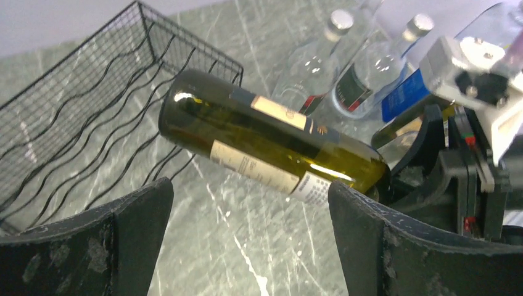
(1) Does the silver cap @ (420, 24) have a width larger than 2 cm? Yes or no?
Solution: Yes.
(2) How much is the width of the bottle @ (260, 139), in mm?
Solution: 68 mm or so.
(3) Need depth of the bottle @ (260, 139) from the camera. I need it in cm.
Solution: Close to 21.9 cm.
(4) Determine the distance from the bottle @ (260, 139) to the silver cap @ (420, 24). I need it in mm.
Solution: About 337 mm, straight-line.
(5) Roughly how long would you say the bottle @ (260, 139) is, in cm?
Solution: About 21.0 cm.
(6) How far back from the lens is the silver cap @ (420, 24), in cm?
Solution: I'd estimate 38.7 cm.
